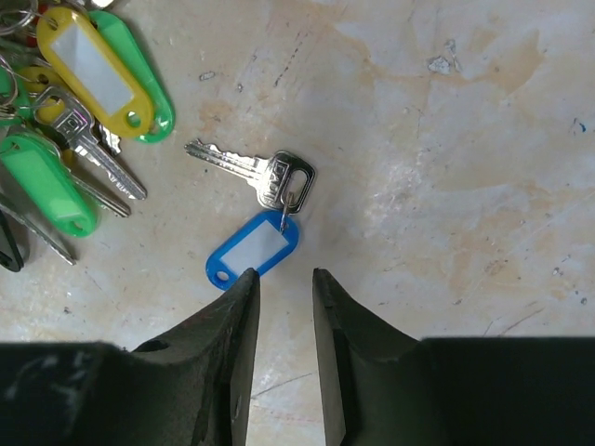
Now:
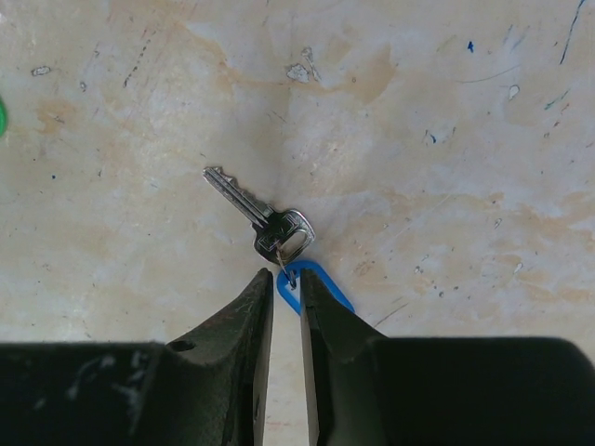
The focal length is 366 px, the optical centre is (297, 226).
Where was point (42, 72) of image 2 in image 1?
[207, 77]
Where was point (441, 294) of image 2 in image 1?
[583, 300]
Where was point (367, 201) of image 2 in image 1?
[504, 195]
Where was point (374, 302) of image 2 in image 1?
[504, 305]
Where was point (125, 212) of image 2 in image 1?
[264, 204]
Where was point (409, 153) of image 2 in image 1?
[553, 144]
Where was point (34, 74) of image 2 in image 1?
[201, 79]
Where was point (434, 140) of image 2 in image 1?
[584, 129]
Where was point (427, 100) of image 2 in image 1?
[577, 86]
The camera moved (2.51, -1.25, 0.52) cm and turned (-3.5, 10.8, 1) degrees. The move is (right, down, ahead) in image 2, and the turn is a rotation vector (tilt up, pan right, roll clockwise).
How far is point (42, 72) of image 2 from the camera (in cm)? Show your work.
In image 1: (207, 77)
Lens distortion: small
Corrected for the turn = (207, 77) rotated by (3.5, -10.8, -1) degrees = (122, 41)
Disparity in x = 122 − 42 = 80 px
Pixels from centre = 122 − 297 = -175 px
Depth = (focal length × move right − pixels from centre × move ahead) / disparity = (366 × 2.51 − (-175) × 0.52) / 80 = (918.66 − (-91)) / 80 = 1009.66 / 80 = 12.6 cm
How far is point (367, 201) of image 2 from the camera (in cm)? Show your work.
In image 1: (504, 195)
Lens distortion: small
Corrected for the turn = (504, 195) rotated by (3.5, -10.8, -1) degrees = (421, 173)
Disparity in x = 421 − 367 = 54 px
Pixels from centre = 421 − 297 = 124 px
Depth = (focal length × move right − pixels from centre × move ahead) / disparity = (366 × 2.51 − 124 × 0.52) / 54 = (918.66 − 64.48) / 54 = 854.18 / 54 = 15.8 cm
